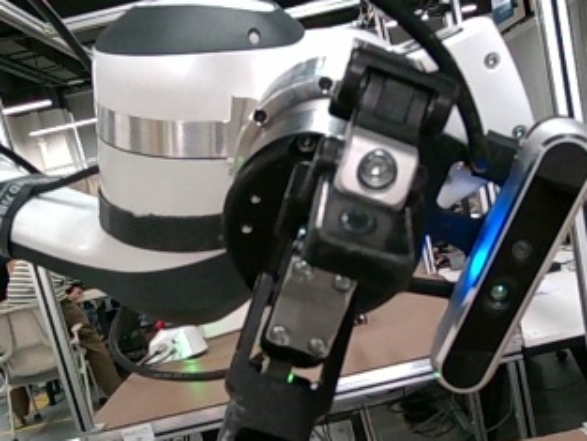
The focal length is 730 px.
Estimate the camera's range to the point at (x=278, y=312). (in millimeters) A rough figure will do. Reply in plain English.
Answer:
255 mm, roughly.
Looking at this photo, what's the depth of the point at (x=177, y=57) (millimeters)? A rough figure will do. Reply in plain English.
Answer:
Roughly 325 mm.
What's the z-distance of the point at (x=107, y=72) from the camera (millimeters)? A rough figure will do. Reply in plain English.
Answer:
Roughly 337 mm from the viewpoint.
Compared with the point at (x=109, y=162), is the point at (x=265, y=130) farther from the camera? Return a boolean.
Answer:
False
